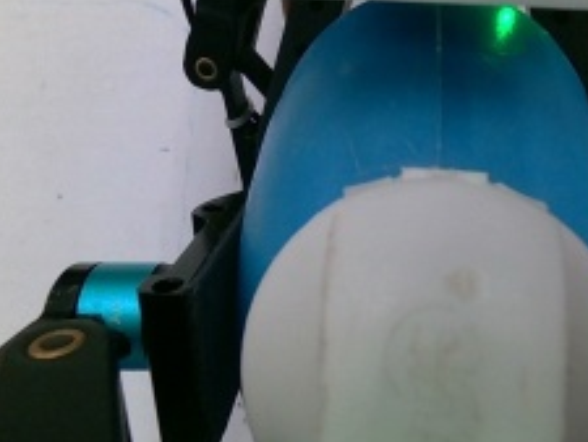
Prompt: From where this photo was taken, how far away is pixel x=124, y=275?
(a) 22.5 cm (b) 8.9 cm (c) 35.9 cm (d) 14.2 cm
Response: b

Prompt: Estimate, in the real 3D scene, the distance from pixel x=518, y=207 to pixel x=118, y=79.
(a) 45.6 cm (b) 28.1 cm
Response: b

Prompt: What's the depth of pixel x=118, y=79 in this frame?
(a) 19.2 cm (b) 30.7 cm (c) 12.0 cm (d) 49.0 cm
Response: b

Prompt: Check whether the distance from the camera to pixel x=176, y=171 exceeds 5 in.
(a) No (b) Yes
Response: b

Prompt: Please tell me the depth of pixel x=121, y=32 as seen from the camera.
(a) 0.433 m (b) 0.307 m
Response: b

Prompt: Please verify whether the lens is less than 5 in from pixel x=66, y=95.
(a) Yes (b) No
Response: b

